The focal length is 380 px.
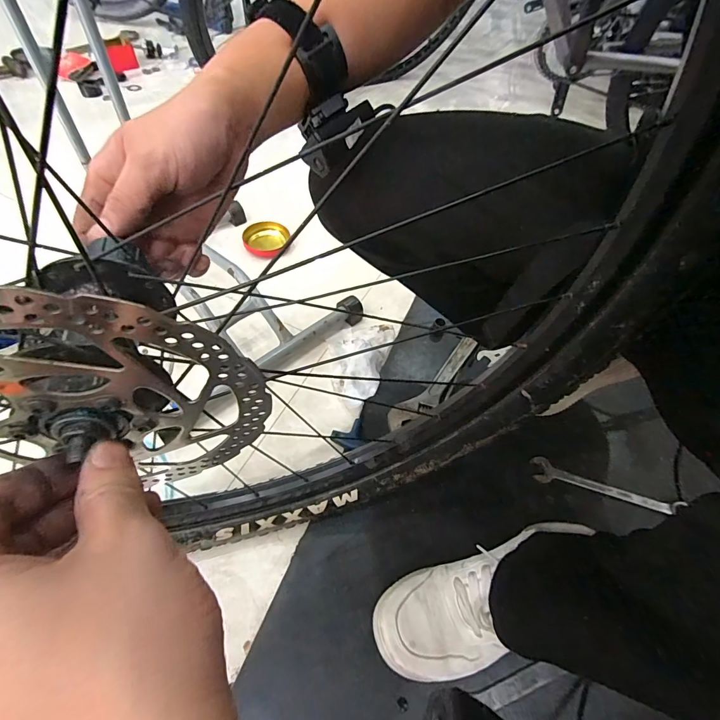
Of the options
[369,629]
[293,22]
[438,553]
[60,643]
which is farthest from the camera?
[438,553]

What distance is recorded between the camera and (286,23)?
26.1 cm

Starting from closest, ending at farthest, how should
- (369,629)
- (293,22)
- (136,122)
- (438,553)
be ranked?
1. (136,122)
2. (293,22)
3. (369,629)
4. (438,553)

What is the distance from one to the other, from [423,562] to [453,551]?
4.3 cm

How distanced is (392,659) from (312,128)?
1.678 feet

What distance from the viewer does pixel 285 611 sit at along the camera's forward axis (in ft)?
1.465

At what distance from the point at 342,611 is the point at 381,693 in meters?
0.085

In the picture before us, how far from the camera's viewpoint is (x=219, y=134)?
24.2 cm

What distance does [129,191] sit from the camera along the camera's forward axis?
0.720ft

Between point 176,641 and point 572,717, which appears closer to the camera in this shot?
point 176,641

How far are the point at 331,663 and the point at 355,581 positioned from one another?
8.4 centimetres

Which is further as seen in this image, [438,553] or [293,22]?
[438,553]

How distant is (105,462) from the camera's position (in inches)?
5.89

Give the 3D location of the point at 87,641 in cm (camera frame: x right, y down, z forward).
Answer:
(-6.4, 6.6, 8.8)

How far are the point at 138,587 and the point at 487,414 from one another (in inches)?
12.71

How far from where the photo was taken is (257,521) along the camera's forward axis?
0.450 meters

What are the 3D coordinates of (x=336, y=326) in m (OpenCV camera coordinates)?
(-0.043, -0.061, 0.675)

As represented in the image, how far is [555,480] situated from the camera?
0.547 metres

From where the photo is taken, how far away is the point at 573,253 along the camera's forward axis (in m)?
0.478

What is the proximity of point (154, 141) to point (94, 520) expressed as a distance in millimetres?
210

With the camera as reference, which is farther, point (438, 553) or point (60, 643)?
point (438, 553)

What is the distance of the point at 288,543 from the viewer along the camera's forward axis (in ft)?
1.589

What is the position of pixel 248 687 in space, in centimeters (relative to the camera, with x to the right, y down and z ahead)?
(-12.0, 35.2, 40.3)
